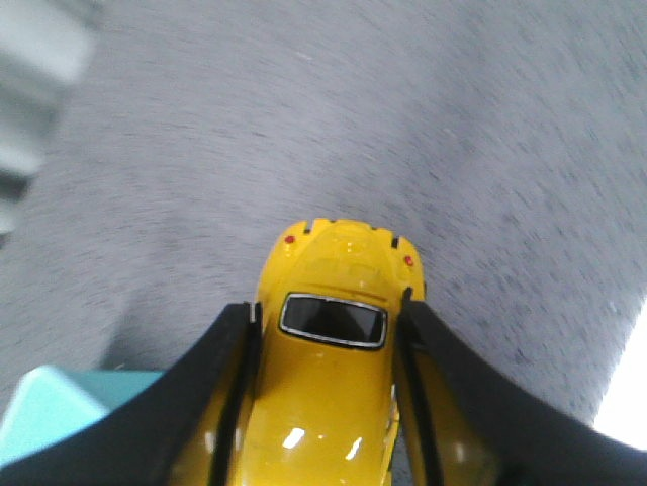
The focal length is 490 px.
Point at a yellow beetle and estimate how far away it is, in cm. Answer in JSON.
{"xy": [336, 277], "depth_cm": 12.5}
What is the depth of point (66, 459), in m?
0.061
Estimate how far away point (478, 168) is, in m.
0.299
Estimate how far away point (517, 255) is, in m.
0.284
